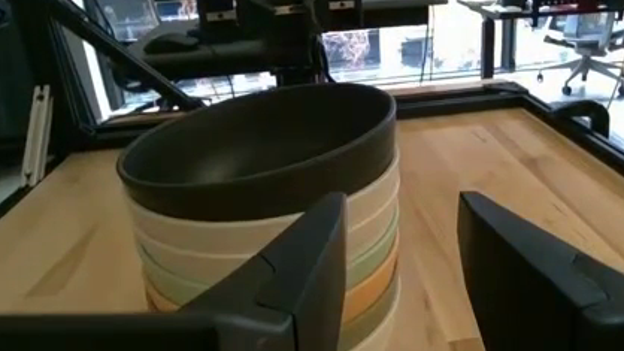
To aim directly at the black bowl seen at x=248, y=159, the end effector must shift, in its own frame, down.
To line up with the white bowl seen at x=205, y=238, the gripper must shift left.
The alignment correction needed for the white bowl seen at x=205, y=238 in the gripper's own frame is 0.080 metres to the left and 0.065 metres down.
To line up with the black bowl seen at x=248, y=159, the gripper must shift left.
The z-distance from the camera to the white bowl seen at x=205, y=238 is 0.214 metres.
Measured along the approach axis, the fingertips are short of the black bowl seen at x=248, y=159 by 0.203 metres.
